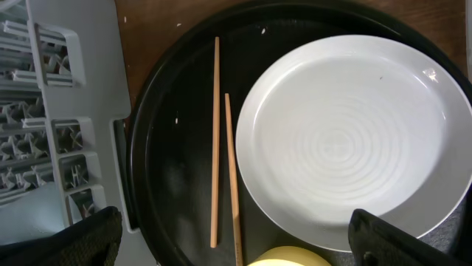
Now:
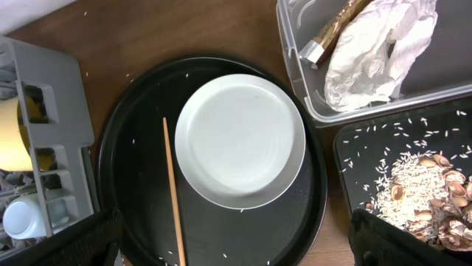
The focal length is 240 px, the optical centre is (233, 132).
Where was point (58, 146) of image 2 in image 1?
[84, 118]
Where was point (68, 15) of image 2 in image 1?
out of view
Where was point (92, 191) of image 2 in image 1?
[125, 177]
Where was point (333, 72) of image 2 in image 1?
out of view
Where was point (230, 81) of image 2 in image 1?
[339, 47]
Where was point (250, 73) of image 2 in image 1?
[379, 35]
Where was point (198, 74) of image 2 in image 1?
[281, 30]
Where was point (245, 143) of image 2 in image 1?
[348, 149]
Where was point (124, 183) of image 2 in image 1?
[163, 171]
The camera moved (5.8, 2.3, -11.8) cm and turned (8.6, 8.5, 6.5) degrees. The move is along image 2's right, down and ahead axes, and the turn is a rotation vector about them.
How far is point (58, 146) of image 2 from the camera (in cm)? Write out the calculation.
Match in image 1: (84, 118)
Lens distortion: small
Corrected for the turn = (84, 118) rotated by (-8.6, -8.5, -6.5) degrees = (29, 176)
Disparity in y = 176 - 146 = 30 px
Pixels from centre = 176 - 132 = 44 px
Depth = (focal length * move down - pixels from centre * move ahead) / disparity = (240 * 2.3 - 44 * (-11.8)) / 30 = (552 - (-519.2)) / 30 = 1071.2 / 30 = 35.7 cm
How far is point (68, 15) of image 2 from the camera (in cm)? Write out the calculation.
Match in image 1: out of view, so can't triangulate
Depth ~ 44.1 cm
